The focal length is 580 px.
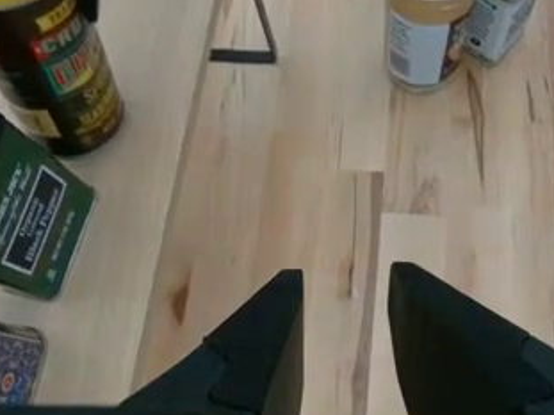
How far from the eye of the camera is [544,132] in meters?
0.415

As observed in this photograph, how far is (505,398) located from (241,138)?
401 mm

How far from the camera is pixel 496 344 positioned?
0.074m

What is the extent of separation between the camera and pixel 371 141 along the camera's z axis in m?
0.434

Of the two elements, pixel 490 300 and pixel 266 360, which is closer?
pixel 266 360

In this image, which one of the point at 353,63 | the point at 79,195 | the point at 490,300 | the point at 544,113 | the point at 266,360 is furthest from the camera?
the point at 353,63

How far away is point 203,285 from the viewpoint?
16.35 inches

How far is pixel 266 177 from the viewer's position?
43.7cm

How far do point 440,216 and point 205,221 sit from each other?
0.561 feet

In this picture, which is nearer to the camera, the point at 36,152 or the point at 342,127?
the point at 36,152

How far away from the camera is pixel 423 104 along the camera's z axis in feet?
1.436

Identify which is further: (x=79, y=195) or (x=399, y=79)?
(x=399, y=79)

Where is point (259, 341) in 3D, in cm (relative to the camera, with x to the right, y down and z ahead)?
(-0.2, 1.7, 7.6)

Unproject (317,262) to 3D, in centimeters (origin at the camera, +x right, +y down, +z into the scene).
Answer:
(2.9, 3.9, 40.9)

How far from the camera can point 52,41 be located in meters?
0.222

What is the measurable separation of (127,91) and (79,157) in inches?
1.68

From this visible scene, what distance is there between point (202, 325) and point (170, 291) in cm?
3.5

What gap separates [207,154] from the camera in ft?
1.481

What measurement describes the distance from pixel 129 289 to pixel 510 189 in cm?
27.5

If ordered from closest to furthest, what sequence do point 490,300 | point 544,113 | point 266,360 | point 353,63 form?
point 266,360 < point 490,300 < point 544,113 < point 353,63

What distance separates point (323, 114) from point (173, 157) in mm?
189

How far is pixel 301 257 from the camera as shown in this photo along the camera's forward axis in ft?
1.350

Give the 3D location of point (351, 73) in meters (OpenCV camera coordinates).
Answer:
(0.060, -0.106, 0.456)
